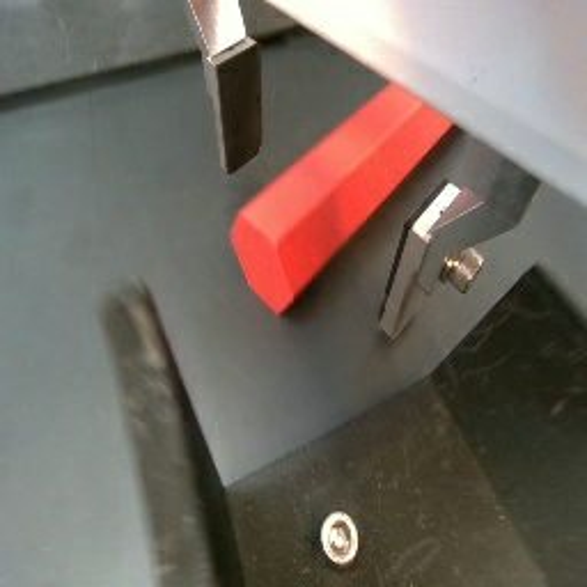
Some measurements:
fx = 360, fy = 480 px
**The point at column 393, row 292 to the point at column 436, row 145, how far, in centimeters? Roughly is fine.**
About 10 centimeters

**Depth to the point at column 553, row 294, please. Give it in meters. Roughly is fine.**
About 0.10 meters

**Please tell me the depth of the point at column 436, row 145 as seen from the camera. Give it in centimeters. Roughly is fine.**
About 19 centimeters

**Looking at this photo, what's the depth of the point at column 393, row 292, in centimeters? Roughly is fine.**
About 12 centimeters

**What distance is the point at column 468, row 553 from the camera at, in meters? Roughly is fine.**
About 0.09 meters

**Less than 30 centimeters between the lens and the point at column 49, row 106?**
Yep

